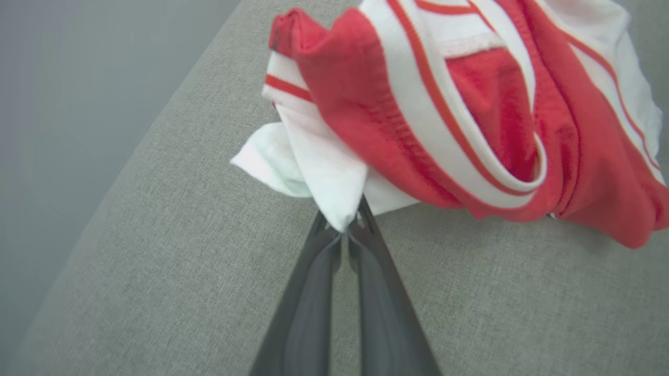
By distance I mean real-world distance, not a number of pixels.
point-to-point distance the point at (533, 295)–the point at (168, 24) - 581 millimetres
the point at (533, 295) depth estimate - 154 millimetres
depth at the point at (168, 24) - 414 millimetres
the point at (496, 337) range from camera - 149 millimetres
